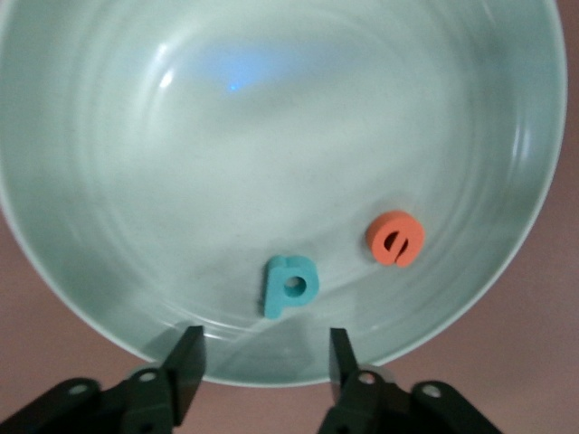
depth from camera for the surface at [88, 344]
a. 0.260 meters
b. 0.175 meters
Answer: b. 0.175 meters
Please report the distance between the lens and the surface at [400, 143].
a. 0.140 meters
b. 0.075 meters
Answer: a. 0.140 meters
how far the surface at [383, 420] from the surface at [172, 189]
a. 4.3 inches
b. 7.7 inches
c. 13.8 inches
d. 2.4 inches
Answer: a. 4.3 inches
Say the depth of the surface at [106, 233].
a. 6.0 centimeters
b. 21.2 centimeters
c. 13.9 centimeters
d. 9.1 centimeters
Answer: c. 13.9 centimeters
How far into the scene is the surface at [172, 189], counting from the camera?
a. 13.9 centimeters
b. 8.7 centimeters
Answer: a. 13.9 centimeters
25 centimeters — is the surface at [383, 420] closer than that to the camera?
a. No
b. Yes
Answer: b. Yes
